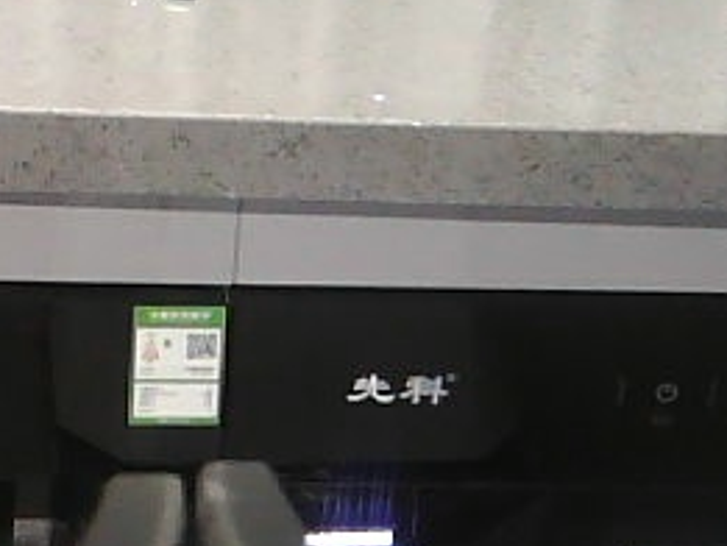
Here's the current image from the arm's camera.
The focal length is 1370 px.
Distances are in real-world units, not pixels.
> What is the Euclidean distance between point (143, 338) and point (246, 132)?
11.5 cm
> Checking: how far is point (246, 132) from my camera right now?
60.0 cm
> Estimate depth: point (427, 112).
62.8 cm
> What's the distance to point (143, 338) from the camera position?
64.4 cm
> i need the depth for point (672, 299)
68.6 cm
